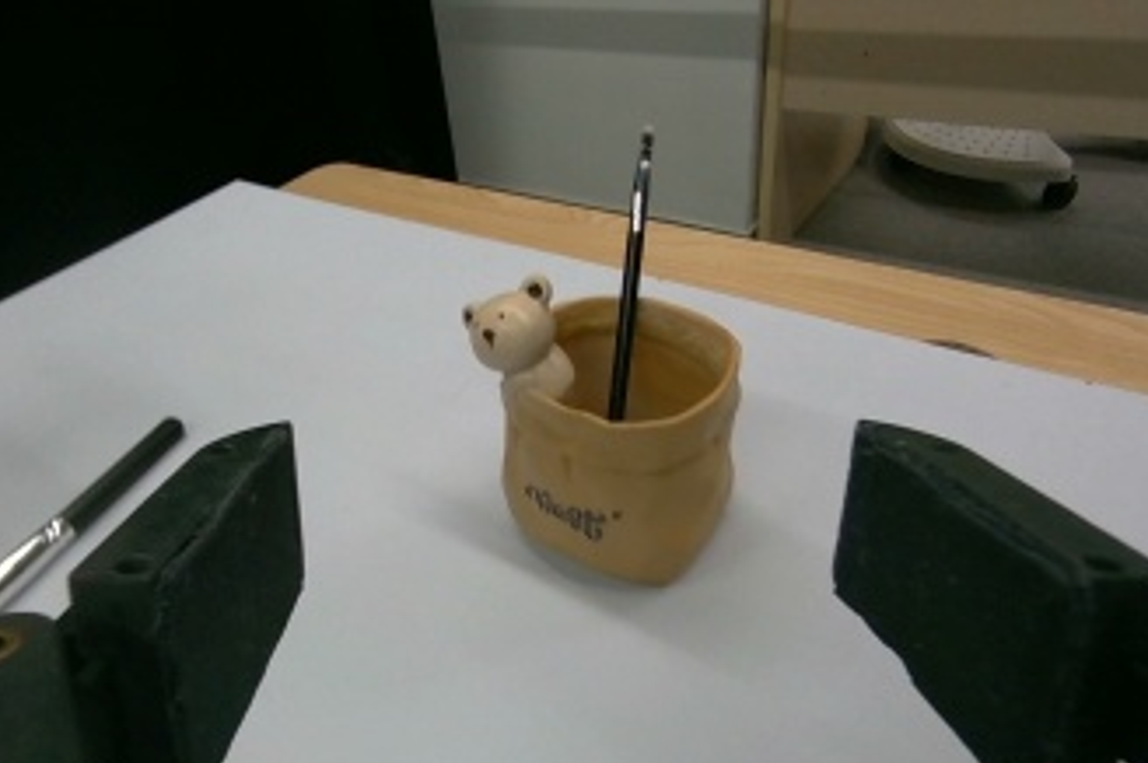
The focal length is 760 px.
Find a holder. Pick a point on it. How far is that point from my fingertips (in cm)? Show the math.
Where the fingertips would meet: pixel (562, 464), depth ≈ 11.2 cm
Holder: pixel (621, 460), depth ≈ 23.0 cm
Forward = object depth - fingertip depth = 23.0 - 11.2 = 11.8 cm
Right of the fingertips ≈ 2.7 cm
Down from the fingertips ≈ 0.6 cm
Distance = √(forward² + right² + down²) = √(11.8² + 2.7² + 0.6²) = 12.1 cm
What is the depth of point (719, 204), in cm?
152.0
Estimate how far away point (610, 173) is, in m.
1.60
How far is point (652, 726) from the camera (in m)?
0.23
